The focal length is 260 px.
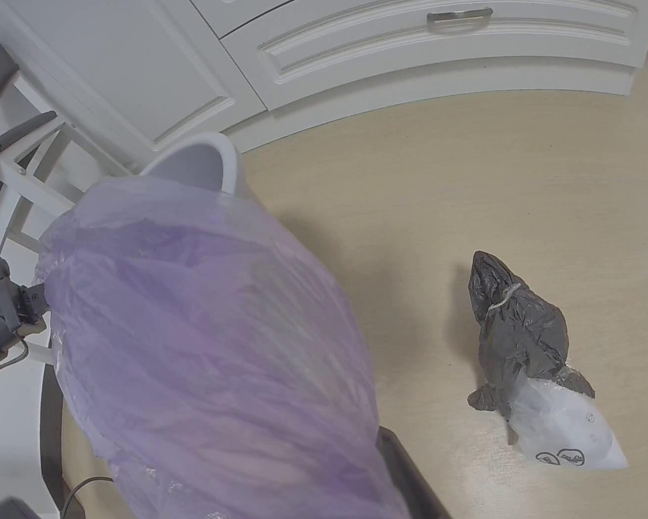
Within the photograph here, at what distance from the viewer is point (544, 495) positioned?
133mm

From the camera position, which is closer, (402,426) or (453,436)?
(453,436)

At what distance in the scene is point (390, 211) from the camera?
37.7cm

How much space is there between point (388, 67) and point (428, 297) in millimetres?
423

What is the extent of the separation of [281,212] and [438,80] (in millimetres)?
399

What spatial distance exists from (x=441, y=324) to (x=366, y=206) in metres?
0.22

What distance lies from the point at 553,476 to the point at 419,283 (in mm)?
277

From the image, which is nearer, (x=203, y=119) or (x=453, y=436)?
(x=453, y=436)

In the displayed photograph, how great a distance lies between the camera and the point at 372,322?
0.31 meters

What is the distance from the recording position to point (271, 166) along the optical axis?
572 millimetres

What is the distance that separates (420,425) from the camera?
0.757ft

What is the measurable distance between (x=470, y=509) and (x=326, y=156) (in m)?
0.59

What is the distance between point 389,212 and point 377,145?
16.4 centimetres

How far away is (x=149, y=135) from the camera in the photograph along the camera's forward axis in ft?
1.92

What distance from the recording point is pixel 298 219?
0.45 m

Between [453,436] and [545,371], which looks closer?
[545,371]

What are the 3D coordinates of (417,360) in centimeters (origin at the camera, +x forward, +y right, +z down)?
(26.6, 10.6, 11.4)

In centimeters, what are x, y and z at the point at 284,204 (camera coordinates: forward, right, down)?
(48.7, -7.4, -10.3)

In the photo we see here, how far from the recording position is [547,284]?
235 millimetres

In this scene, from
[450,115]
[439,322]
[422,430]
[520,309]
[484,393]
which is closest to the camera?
[520,309]

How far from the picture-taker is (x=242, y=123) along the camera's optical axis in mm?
575

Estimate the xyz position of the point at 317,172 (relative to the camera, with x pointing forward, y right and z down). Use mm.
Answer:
(491, -14, -167)

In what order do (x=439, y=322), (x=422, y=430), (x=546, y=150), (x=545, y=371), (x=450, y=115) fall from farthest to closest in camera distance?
(x=450, y=115) → (x=546, y=150) → (x=439, y=322) → (x=422, y=430) → (x=545, y=371)
